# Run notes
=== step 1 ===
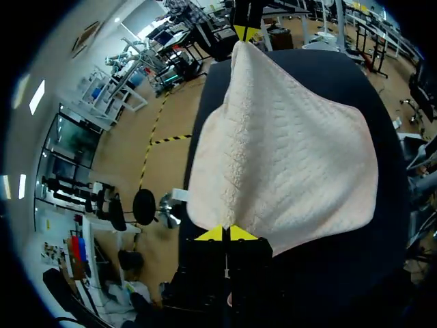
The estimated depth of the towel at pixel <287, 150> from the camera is 0.17 meters.
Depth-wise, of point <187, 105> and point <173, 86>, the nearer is point <187, 105>.
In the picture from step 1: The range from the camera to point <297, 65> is 0.37 meters.
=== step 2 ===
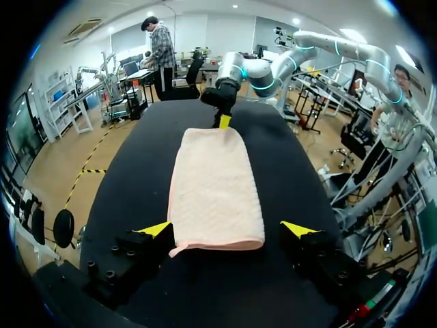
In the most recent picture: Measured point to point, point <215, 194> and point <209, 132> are 0.21 meters apart.
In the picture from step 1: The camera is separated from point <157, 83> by 1.93 meters.
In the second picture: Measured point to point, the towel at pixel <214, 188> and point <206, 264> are 0.16 meters apart.
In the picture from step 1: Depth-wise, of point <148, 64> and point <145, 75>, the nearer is point <148, 64>.
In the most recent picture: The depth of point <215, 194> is 0.29 meters.
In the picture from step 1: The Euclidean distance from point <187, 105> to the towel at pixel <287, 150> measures 1.72 meters.
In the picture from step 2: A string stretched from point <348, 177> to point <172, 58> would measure 2.45 meters.
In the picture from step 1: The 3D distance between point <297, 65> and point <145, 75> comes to 3.49 meters.
